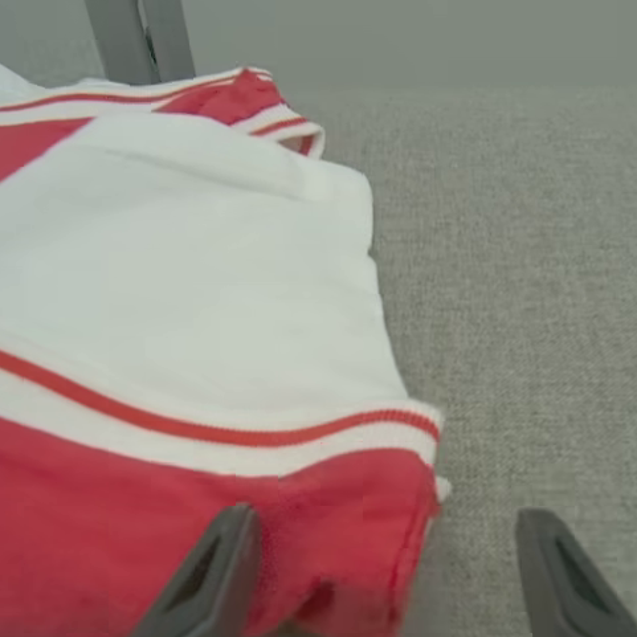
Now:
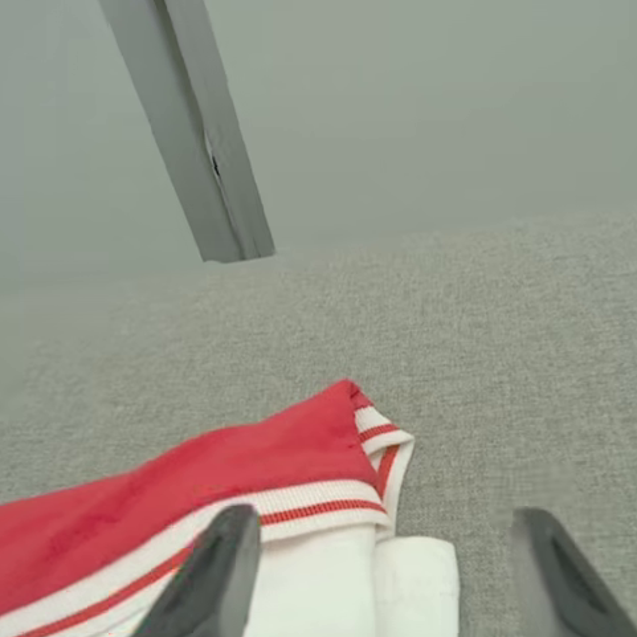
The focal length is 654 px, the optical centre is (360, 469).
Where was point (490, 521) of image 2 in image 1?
[425, 362]
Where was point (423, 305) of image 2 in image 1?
[365, 145]
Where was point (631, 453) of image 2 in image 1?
[586, 304]
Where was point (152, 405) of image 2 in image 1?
hidden
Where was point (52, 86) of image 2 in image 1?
out of view
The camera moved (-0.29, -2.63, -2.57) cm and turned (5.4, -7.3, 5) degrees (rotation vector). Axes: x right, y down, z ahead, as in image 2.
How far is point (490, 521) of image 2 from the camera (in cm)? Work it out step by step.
Match in image 1: (425, 362)
Lens distortion: small
With the camera's turn undone = (425, 362) rotated by (-5.4, 7.3, -5) degrees = (502, 414)
Parallax in y = 414 - 521 = -107 px
Pixels from centre = 414 - 469 = -55 px
Depth = (focal length * move down - pixels from centre * move ahead) / parallax = (654 * (-2.63) - (-55) * (-2.57)) / (-107) = (-1720.02 - 141.35) / (-107) = -1861.37 / (-107) = 17.4 cm
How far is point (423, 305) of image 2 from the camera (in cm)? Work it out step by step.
Match in image 1: (365, 145)
Lens distortion: small
With the camera's turn undone = (365, 145) rotated by (-5.4, 7.3, -5) degrees = (422, 214)
Parallax in y = 214 - 305 = -91 px
Pixels from centre = 214 - 469 = -255 px
Depth = (focal length * move down - pixels from centre * move ahead) / parallax = (654 * (-2.63) - (-255) * (-2.57)) / (-91) = (-1720.02 - 655.35) / (-91) = -2375.37 / (-91) = 26.1 cm
